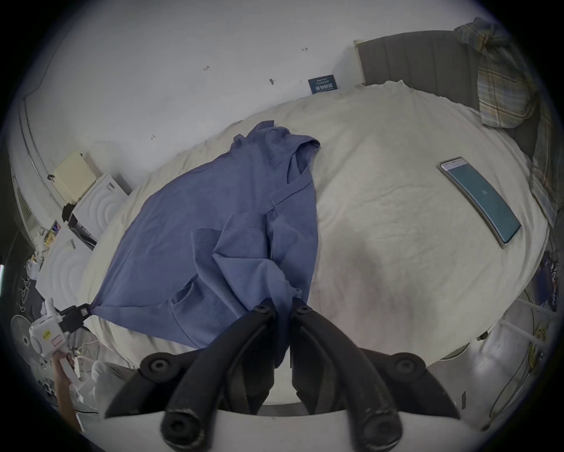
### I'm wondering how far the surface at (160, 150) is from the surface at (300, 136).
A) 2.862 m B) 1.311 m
B

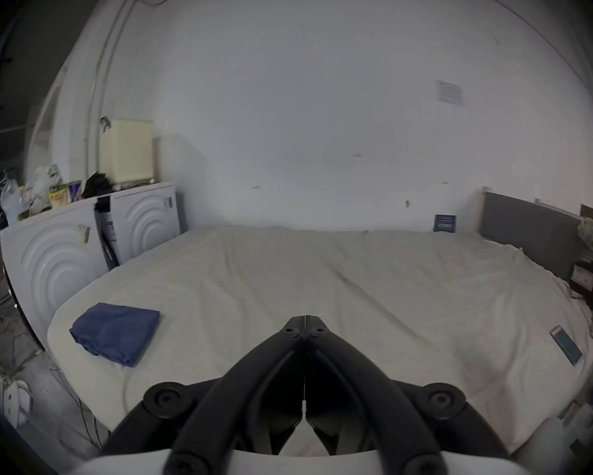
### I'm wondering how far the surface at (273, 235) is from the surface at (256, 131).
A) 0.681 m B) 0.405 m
A

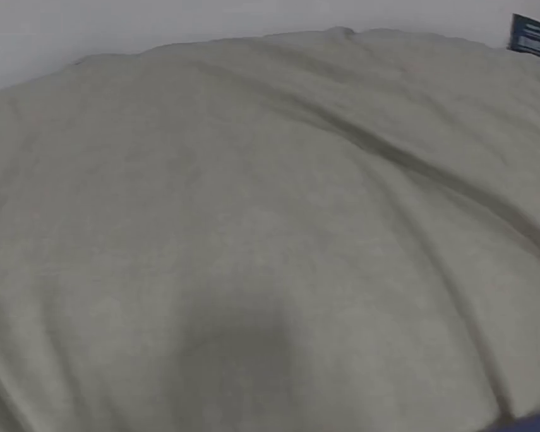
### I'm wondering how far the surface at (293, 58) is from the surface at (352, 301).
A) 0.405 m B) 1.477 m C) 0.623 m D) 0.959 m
A

